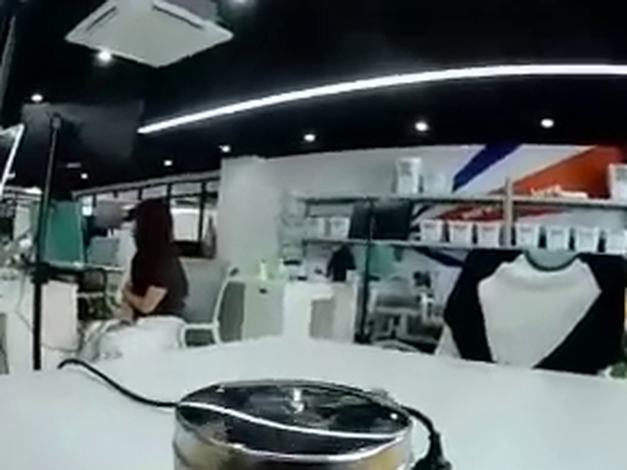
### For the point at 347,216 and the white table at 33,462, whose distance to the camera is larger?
point at 347,216

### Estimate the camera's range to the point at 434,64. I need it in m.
4.03

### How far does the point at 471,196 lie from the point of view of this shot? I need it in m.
4.80

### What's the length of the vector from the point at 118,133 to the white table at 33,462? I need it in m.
1.72

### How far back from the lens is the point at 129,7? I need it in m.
2.54

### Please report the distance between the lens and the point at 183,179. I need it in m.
5.65

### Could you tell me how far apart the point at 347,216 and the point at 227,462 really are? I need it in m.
5.37

